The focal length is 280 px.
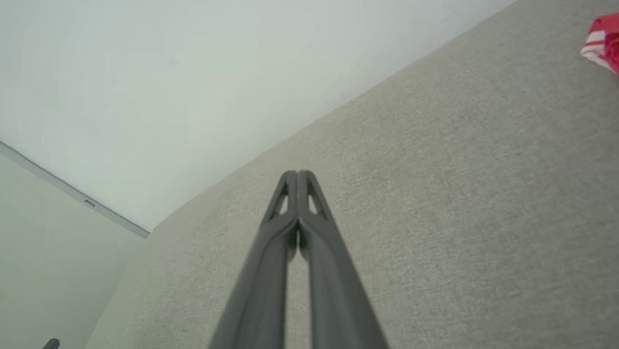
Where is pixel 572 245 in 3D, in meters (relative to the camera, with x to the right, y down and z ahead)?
(0.154, 0.041, 0.164)

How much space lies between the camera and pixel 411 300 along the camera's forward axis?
0.20 metres

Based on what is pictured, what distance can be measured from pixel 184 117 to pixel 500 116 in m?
0.69

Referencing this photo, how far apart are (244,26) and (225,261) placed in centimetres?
46.3

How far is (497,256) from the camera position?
18.4 cm

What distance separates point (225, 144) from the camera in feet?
2.49

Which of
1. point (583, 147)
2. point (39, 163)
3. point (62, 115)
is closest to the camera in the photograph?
point (583, 147)

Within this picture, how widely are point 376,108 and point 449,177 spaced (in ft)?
0.59

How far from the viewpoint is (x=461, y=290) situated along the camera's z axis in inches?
7.30

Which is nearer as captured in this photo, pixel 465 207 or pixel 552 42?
pixel 465 207

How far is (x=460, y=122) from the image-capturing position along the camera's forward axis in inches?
10.60

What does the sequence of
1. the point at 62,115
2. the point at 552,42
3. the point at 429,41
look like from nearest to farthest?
the point at 552,42 → the point at 429,41 → the point at 62,115

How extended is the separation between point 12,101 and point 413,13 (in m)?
1.08

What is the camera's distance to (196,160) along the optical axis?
810 mm

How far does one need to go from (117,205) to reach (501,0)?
50.71 inches

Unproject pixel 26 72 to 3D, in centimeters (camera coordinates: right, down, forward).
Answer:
(-75.2, -27.0, 65.7)

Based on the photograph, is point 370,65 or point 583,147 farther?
point 370,65

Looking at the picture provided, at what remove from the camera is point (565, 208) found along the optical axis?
0.577 ft

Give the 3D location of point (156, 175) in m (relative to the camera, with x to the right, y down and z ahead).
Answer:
(-0.501, 0.002, 0.875)

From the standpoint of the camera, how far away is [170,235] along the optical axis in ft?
1.92

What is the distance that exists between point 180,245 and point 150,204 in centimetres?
59.6

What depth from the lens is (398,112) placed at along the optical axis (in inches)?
13.59

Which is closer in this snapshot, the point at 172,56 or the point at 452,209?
the point at 452,209
